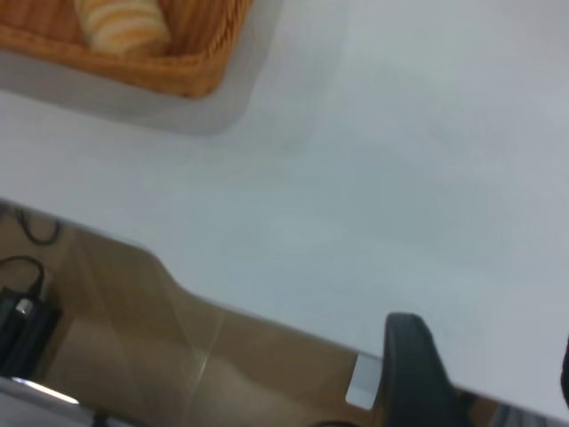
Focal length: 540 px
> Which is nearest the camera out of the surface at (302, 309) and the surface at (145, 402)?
The surface at (302, 309)
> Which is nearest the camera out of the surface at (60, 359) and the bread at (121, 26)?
The bread at (121, 26)
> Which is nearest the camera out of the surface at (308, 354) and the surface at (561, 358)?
The surface at (561, 358)
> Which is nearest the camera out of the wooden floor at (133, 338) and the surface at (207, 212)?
The surface at (207, 212)
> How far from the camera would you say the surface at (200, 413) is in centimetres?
Approx. 135 centimetres
